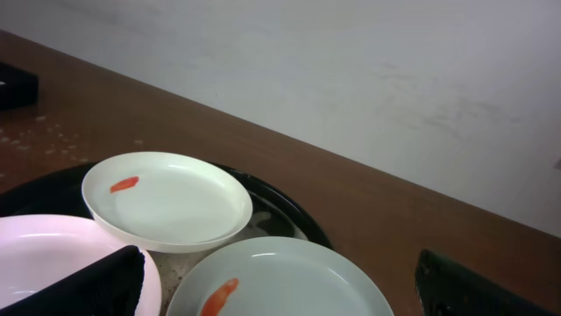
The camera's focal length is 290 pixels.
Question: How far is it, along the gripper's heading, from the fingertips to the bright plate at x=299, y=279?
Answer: 0.153 metres.

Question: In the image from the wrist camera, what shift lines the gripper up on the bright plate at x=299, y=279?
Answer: 0.022 metres right, 0.177 metres down.

